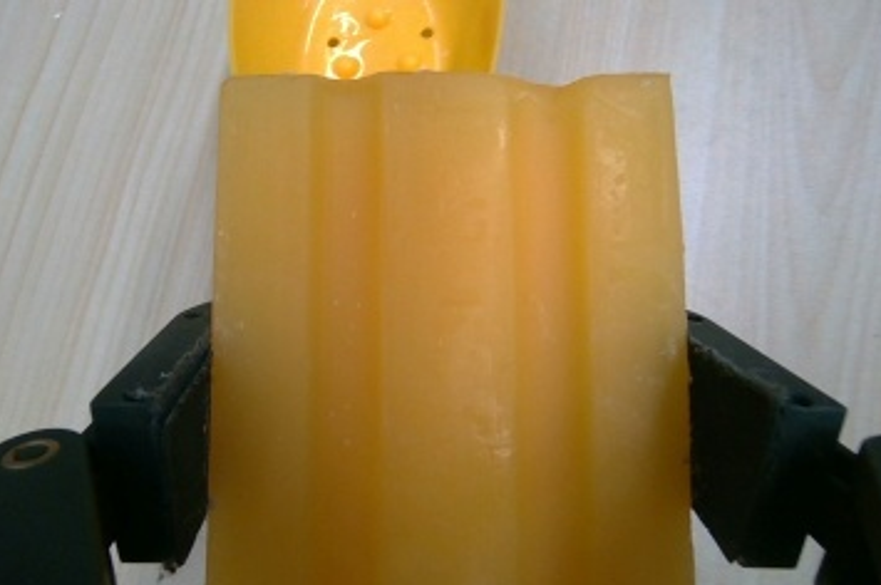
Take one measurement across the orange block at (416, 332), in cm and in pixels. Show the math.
Actual span: about 6.7 cm
Endpoints: (214, 332), (686, 332)
Apparent span = 686 - 214 = 472 px
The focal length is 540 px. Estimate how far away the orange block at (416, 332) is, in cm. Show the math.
Depth = focal length * actual span / apparent span = 540 * 6.7 / 472 = 7.7 cm
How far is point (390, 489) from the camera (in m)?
0.073
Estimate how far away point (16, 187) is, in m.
0.213
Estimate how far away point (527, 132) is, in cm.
7.8
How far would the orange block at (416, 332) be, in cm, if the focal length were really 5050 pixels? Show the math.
Depth = focal length * actual span / apparent span = 5050 * 6.7 / 472 = 71.7 cm
